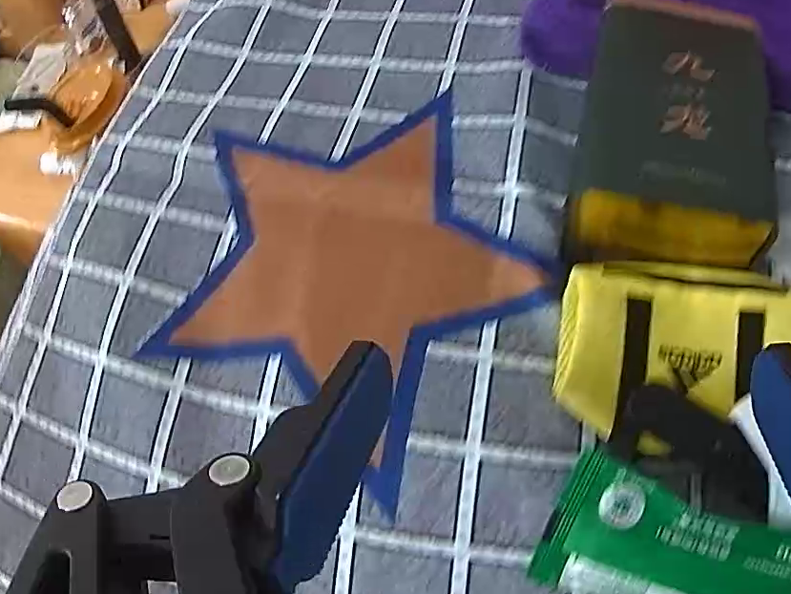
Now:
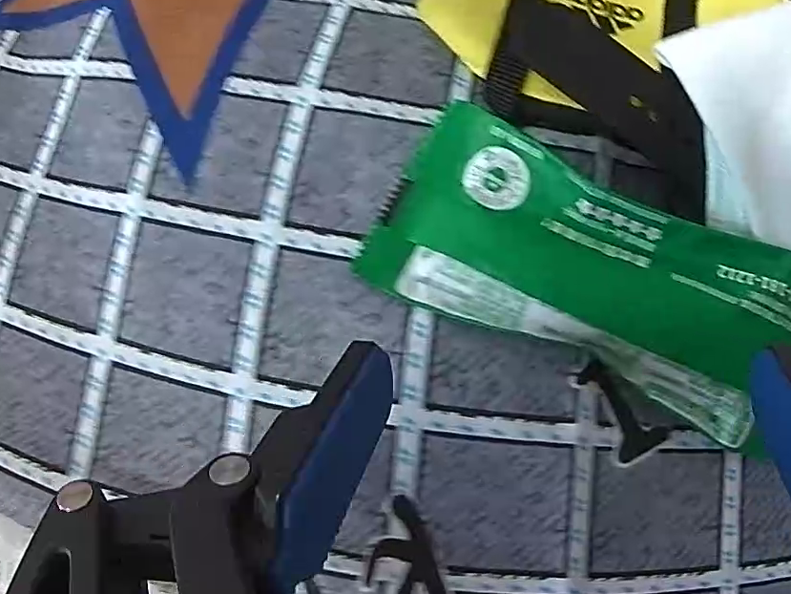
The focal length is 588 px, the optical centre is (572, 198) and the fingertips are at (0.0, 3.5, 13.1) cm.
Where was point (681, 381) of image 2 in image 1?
out of view
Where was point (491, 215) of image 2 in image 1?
[619, 532]
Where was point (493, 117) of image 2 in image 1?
[616, 459]
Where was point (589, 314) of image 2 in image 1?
[688, 589]
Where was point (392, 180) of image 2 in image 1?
[548, 512]
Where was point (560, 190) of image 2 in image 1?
[667, 511]
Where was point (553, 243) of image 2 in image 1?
[663, 548]
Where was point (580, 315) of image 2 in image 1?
[683, 589]
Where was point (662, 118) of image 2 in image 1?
[737, 458]
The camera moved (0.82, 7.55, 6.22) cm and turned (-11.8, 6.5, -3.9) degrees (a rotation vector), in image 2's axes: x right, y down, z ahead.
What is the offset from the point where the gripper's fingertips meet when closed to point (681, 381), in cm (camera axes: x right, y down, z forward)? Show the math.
In image 1: out of view, so can't triangulate
Depth ~ 13.9 cm
Right of the camera ~ 2.7 cm
Down from the camera ~ 4.5 cm
Offset = (right, down, depth) - fingertips = (2.7, 4.5, 13.9) - (0.0, 3.5, 13.1) = (2.7, 1.0, 0.8) cm
Between the fingers? maybe
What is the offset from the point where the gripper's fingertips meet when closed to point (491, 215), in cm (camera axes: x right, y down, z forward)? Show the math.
In image 1: (619, 532)
Lens distortion: too large to triangulate
Depth ~ 14.8 cm
Right of the camera = (x - centre x) * depth / focal length = (491 - 572) * 14.8 / 588 = -2.0 cm
Down from the camera = (y - centre y) * depth / focal length = (215 - 198) * 14.8 / 588 = 0.4 cm
Offset = (right, down, depth) - fingertips = (-2.0, 0.4, 14.8) - (0.0, 3.5, 13.1) = (-2.0, -3.1, 1.7) cm
Between the fingers? no
